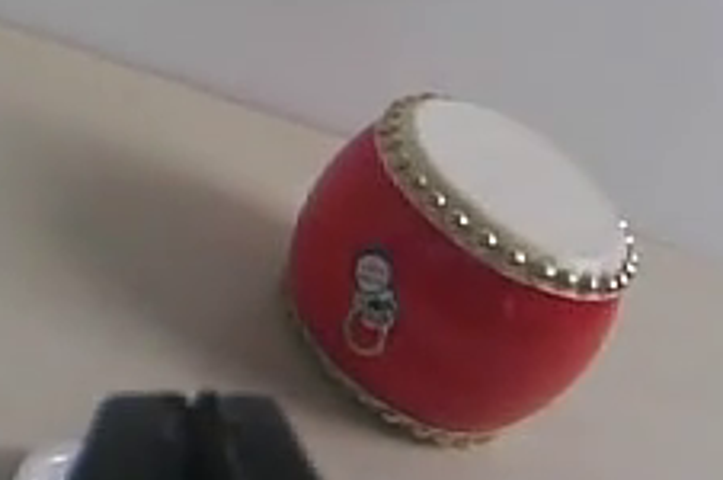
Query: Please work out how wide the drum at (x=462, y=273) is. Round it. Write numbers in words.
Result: thirteen centimetres
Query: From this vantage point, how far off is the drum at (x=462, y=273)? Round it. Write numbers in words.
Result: sixty-one centimetres
